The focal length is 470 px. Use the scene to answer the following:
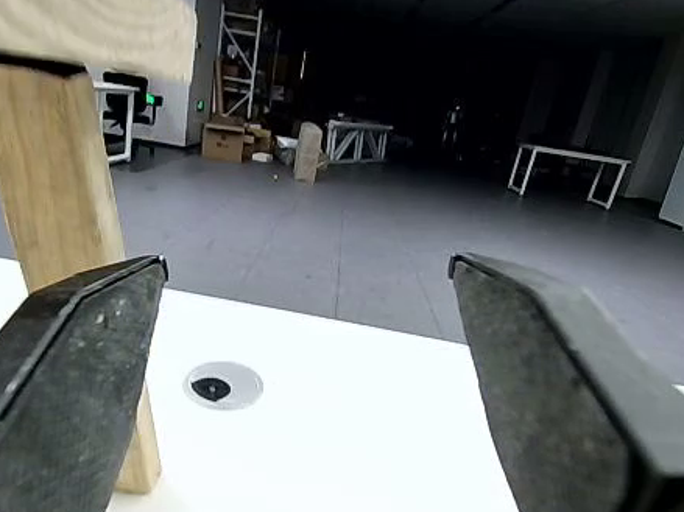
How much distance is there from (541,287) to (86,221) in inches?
6.34

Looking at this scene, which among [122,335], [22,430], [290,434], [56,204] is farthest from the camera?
[290,434]

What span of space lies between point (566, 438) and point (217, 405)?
0.977ft

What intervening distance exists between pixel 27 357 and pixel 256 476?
0.814 ft

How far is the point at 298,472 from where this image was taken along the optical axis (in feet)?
0.940

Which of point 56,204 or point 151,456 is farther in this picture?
point 151,456

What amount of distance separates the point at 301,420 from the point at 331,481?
5.2 centimetres

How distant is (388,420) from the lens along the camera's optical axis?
1.135ft

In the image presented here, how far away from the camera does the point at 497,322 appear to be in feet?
0.272

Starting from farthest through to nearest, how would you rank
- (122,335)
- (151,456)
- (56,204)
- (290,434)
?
(290,434), (151,456), (56,204), (122,335)

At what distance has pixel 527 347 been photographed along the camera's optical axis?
7.2 cm

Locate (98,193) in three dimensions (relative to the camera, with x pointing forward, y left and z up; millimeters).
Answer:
(173, 92, 24)

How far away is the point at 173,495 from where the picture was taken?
0.832ft

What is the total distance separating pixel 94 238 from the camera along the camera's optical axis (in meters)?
0.176

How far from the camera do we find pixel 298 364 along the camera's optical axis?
389 mm

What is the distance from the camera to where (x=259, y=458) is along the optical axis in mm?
291

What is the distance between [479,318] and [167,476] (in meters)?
0.241

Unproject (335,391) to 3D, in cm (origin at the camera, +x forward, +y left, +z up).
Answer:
(36.5, 0.5, -10.3)

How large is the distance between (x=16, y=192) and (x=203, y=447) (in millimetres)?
190

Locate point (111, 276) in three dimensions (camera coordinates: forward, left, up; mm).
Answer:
(80, 40, -4)

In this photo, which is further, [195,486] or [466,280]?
[195,486]

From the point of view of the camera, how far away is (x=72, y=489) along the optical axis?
0.065 m

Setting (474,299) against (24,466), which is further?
(474,299)
